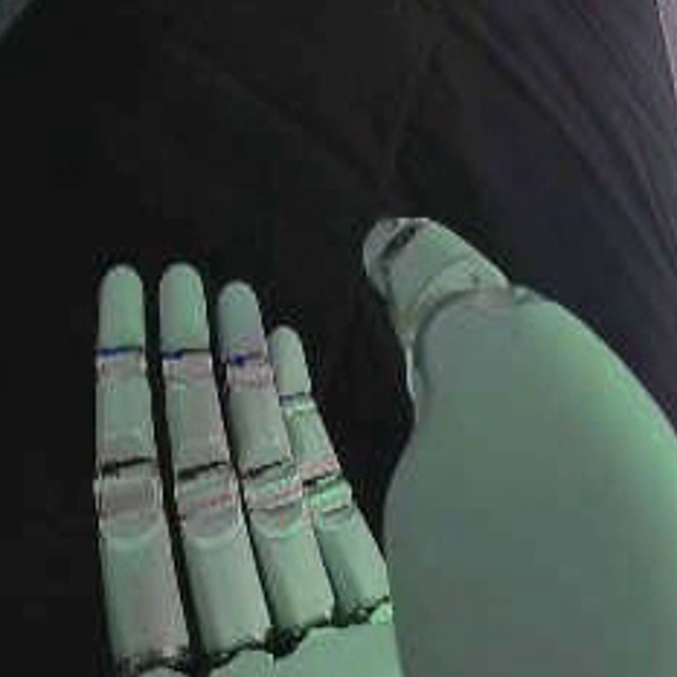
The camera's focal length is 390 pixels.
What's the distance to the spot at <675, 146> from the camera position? 116 centimeters
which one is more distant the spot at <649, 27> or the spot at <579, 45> The spot at <649, 27>
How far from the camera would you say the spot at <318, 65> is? 62 centimeters
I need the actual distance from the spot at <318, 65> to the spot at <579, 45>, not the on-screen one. 92 centimeters
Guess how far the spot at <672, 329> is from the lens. 92 centimeters
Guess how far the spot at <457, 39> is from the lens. 75 centimeters
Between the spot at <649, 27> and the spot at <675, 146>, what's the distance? 61 centimeters
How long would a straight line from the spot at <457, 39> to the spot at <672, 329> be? 93 centimeters
